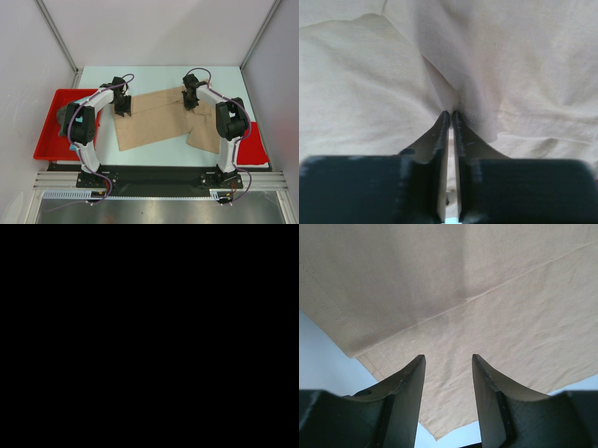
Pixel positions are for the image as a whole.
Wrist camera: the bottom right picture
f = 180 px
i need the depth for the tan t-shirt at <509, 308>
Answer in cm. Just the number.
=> 17
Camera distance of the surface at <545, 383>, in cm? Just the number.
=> 26
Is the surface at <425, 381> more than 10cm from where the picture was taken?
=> Yes.
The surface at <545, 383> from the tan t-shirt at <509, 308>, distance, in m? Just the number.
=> 0.16
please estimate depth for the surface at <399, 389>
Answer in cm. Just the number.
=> 8
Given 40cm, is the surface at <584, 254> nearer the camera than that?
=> Yes.
